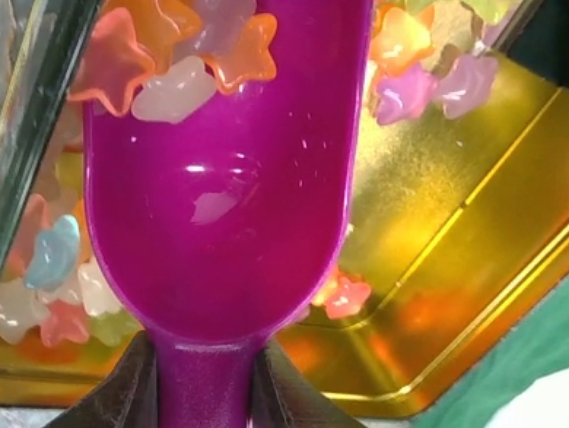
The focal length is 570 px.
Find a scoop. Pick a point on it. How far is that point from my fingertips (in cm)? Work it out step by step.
Where the fingertips would meet: at (209, 345), depth ≈ 14.9 cm
Scoop: at (216, 209), depth ≈ 11.9 cm
Forward = object depth − fingertip depth = 11.9 − 14.9 = -3.0 cm
Right of the fingertips ≈ 0.2 cm
Down from the fingertips ≈ -3.2 cm
Total distance = √(forward² + right² + down²) = √((-3.0)² + 0.2² + (-3.2)²) = 4.4 cm
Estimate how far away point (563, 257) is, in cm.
18.5
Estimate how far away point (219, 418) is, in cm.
12.6
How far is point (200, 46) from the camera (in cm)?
10.9
